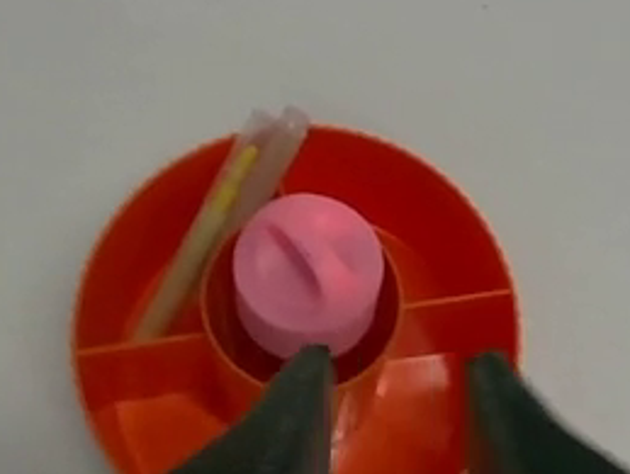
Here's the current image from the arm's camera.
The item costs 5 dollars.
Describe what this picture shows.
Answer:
A red-orange divided tray on a pale surface holds a pink cylindrical object in its middle and two slim tubes to one side, with dark gripper fingers at the bottom.
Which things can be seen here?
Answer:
divided tray, pink cylindrical object, two slim tubes, gripper fingers
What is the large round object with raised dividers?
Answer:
It is a red-orange tray split into compartments.
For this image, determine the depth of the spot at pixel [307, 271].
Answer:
about 25.9 centimetres
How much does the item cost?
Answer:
5 dollars
